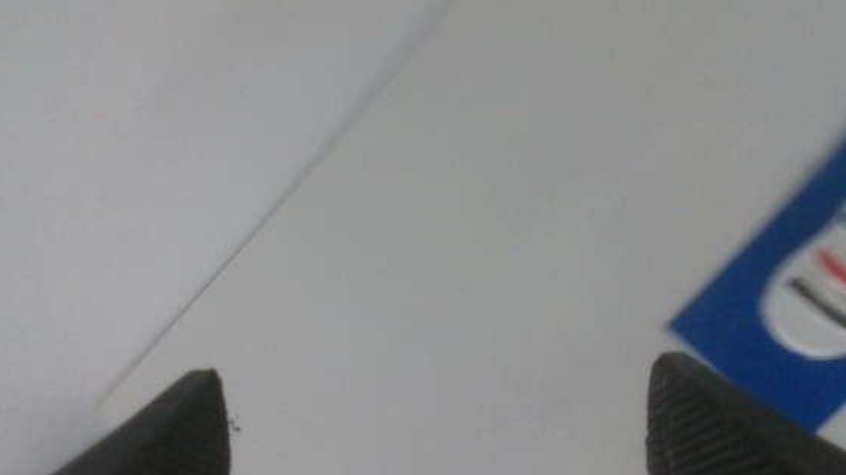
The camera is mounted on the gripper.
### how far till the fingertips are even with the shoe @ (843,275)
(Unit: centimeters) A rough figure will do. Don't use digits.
twenty-five centimetres

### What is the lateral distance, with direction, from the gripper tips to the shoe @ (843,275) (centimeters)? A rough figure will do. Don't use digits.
twenty-three centimetres to the right

